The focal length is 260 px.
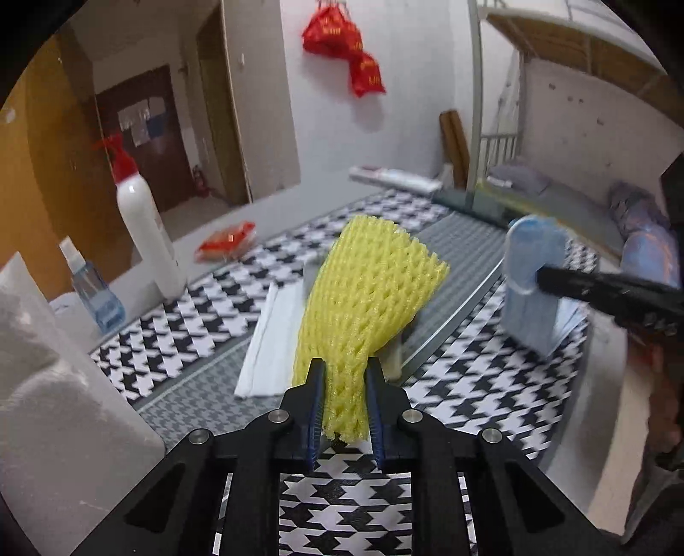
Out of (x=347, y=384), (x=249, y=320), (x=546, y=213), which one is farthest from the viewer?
(x=546, y=213)

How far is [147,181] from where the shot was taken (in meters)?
2.474

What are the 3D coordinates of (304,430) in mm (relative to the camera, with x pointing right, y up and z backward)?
(-12, -41, -74)

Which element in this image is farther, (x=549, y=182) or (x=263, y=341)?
(x=549, y=182)

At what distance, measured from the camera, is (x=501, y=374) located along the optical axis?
0.167 metres

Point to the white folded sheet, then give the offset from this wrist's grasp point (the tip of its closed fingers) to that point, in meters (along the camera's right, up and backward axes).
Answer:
(269, 338), offset (-0.061, 0.001, -0.081)

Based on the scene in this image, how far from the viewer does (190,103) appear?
7.055ft

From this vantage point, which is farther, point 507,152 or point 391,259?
point 507,152

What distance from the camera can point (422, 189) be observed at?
400 millimetres

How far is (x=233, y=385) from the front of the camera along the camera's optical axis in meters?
0.181

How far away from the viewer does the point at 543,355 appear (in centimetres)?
16.1

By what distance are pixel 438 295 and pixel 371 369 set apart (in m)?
0.152

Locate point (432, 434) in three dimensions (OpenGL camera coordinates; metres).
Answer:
(0.026, -0.040, -0.067)

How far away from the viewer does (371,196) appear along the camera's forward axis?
417mm

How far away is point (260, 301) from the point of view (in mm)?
248

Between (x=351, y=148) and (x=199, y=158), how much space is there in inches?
105.79

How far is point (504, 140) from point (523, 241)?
1.811 m

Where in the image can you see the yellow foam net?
(370, 295)

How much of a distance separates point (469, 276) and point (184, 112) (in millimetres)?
3840
